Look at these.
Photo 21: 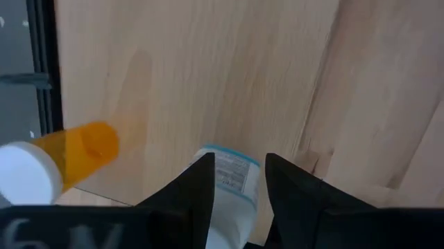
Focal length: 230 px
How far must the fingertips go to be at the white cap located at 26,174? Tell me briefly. About 12.8 cm from the white cap located at 26,174.
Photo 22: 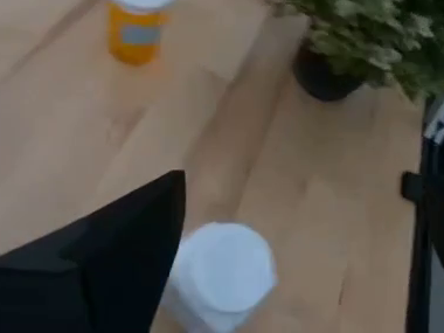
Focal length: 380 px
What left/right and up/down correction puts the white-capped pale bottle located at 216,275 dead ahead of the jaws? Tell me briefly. Approximately 3.6 cm to the left and 6.5 cm down.
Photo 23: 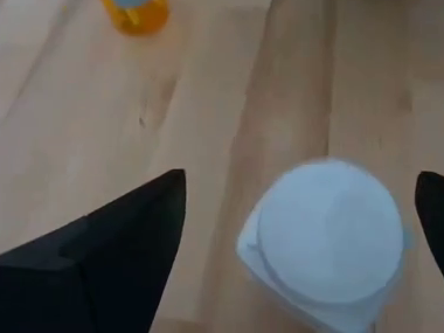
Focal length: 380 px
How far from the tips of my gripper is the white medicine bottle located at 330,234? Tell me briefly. 1.4 cm away.
